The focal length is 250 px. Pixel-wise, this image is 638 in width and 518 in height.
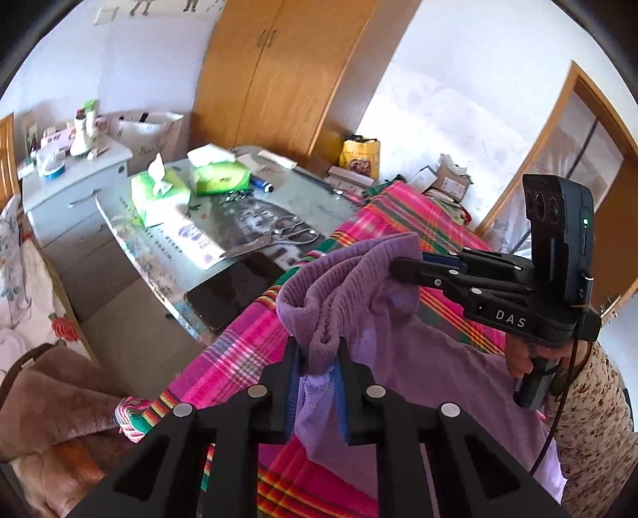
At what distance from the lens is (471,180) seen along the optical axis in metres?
1.135

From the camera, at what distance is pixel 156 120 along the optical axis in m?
0.810

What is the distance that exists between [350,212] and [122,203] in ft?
1.900

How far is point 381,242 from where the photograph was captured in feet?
0.582

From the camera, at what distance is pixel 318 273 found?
15.5 cm

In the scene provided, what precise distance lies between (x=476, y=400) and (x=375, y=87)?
1.514 metres

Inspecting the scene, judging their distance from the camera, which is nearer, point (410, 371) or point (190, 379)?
point (190, 379)

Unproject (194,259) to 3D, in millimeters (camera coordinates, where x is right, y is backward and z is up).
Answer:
(-203, -370, 34)

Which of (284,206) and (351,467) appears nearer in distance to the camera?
(351,467)

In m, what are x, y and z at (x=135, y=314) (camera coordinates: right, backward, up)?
(-0.736, -0.789, -0.140)

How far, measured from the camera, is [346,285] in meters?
0.142

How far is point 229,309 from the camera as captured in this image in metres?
0.330

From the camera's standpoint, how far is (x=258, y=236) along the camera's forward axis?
0.461 meters

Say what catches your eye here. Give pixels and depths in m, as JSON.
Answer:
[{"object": "purple garment", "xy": [399, 359], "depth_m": 0.206}]

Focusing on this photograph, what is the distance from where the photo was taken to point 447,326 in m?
0.286

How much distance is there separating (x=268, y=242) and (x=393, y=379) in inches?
13.20

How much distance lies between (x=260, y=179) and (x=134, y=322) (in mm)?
745

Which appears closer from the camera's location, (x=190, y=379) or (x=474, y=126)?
(x=190, y=379)
